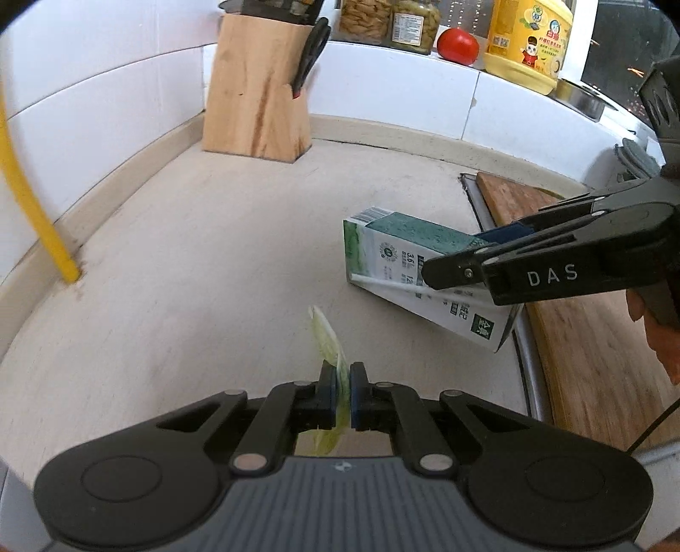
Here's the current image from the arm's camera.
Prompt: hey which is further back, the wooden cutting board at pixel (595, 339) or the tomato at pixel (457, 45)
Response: the tomato

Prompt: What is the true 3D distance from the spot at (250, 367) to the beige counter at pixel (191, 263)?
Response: about 0.123 m

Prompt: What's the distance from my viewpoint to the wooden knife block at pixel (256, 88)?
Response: about 0.337 m

